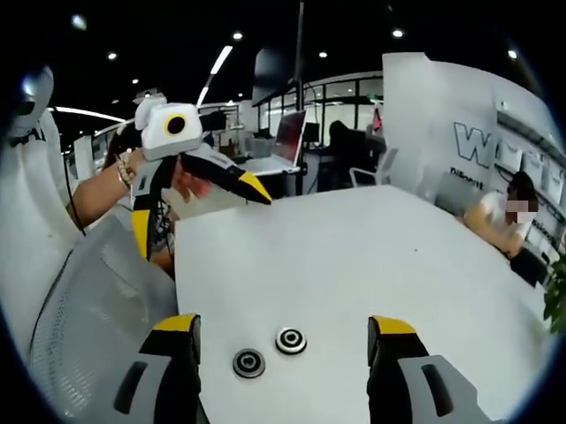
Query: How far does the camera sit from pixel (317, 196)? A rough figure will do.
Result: roughly 776 millimetres
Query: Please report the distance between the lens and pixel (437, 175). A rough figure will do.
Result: roughly 1697 millimetres
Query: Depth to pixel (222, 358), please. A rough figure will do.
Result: roughly 203 millimetres
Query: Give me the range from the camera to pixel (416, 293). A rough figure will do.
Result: roughly 306 millimetres
